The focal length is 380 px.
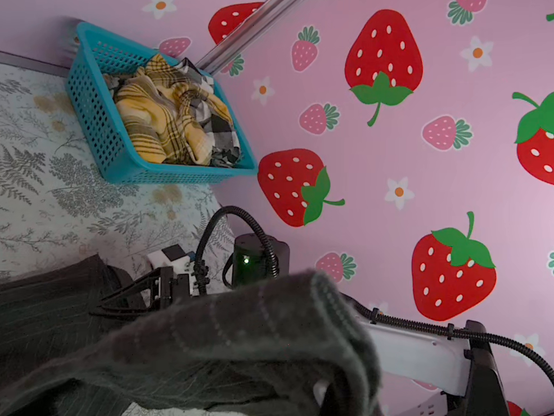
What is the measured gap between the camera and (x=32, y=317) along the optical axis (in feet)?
1.686

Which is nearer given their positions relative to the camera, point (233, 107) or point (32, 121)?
point (32, 121)

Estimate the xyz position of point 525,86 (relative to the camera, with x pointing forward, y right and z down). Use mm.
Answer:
(625, 467, -214)

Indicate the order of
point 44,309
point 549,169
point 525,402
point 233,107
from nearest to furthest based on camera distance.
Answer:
point 44,309 < point 549,169 < point 525,402 < point 233,107

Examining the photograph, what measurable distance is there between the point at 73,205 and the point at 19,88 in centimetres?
19.2

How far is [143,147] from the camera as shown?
641 mm

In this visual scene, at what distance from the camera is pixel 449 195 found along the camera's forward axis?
28.16 inches

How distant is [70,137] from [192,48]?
336 millimetres

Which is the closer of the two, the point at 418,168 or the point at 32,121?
the point at 32,121

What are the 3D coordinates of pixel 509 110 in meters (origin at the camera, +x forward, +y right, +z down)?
(0.643, 0.446, -0.174)

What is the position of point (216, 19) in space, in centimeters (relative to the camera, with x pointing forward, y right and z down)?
(83.1, -12.4, -37.9)

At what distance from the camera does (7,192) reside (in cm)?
56.7

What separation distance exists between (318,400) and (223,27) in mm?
881

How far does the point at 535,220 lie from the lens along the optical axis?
64.0 cm

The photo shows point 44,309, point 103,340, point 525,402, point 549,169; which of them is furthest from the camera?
point 525,402

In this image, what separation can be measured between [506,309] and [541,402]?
17.2 centimetres

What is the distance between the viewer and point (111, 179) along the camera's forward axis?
2.270ft

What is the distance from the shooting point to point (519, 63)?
62.5 centimetres

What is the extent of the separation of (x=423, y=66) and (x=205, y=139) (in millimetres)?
460

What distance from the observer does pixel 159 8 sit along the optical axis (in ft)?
2.441

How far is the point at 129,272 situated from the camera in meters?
0.646

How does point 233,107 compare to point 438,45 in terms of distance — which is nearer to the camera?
point 438,45

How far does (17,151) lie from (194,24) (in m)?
0.399
